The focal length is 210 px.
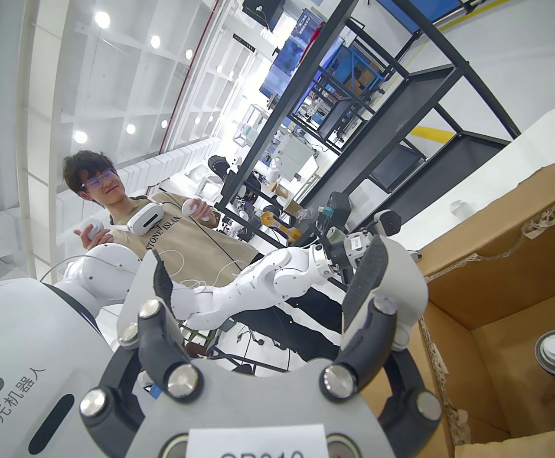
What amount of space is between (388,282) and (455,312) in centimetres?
33.8

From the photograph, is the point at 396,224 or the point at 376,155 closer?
the point at 396,224

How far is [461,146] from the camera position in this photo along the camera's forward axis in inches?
32.31

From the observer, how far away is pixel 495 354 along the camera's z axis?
272 millimetres

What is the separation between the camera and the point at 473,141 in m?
0.784

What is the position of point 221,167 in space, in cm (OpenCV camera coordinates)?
(-41.5, -46.3, 163.9)

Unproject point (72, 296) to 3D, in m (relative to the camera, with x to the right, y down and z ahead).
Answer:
(-0.321, 0.110, 0.319)

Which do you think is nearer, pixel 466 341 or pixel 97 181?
pixel 466 341

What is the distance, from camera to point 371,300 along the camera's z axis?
0.245 feet

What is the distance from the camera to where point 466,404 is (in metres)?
0.198

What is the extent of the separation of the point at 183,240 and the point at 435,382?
0.801 meters

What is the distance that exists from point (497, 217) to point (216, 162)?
1640 mm

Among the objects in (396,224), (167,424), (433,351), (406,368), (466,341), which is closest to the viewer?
(167,424)

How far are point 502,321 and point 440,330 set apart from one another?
0.126 metres

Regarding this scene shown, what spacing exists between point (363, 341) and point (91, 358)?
36.5 cm

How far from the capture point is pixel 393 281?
0.077 m

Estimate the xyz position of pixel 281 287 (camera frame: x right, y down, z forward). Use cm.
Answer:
(1.6, 13.1, 45.5)

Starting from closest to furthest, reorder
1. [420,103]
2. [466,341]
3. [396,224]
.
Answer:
[466,341], [396,224], [420,103]

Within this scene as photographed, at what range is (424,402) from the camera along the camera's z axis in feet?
0.199

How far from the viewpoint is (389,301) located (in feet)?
0.238

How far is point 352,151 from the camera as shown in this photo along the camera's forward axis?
2.780ft

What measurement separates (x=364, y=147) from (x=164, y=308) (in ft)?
2.709

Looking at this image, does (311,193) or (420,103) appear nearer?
(420,103)
